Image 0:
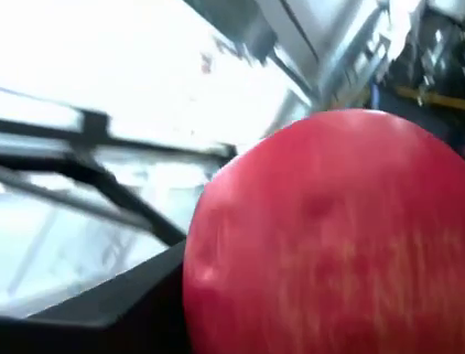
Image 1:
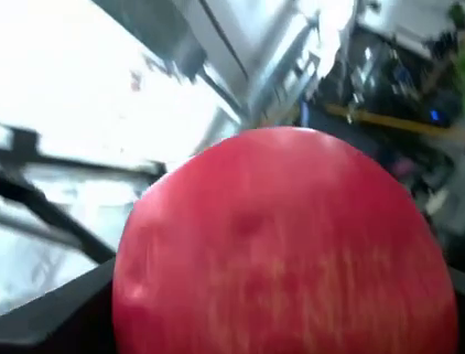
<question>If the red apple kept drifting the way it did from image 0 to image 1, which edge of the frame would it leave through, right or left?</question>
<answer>Left</answer>
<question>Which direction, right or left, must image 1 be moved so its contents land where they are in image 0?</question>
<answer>Right</answer>
